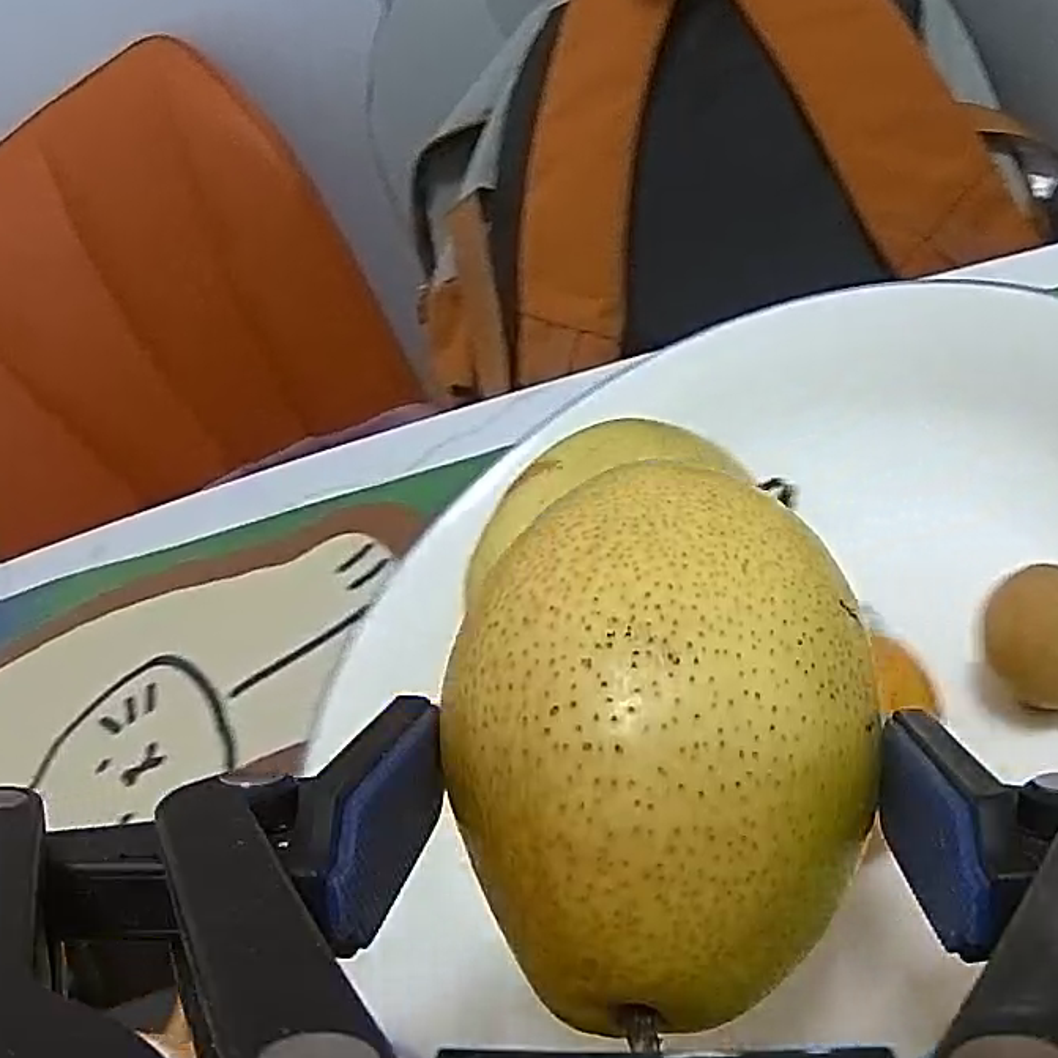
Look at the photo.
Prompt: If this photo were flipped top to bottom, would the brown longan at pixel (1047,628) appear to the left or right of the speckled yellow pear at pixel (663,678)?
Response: right

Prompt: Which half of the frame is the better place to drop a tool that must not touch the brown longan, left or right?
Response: left

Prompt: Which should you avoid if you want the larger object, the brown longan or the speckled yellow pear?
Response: the brown longan

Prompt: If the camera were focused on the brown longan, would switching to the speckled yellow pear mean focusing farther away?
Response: no

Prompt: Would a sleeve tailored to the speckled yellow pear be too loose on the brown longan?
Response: yes

